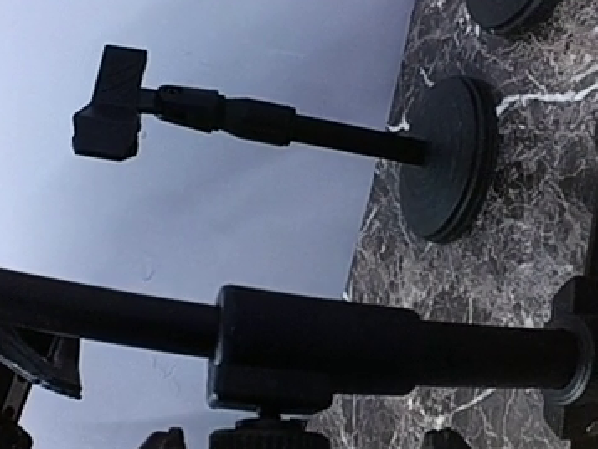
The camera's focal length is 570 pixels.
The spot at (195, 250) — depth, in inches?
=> Approx. 21.9 in.
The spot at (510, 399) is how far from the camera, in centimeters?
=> Approx. 26.1 cm.
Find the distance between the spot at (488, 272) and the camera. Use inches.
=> Approx. 11.9 in.
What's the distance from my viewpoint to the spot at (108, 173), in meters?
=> Approx. 0.522 m.
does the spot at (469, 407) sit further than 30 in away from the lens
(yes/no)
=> No.
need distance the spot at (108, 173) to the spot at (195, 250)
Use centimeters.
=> Approx. 11.3 cm.
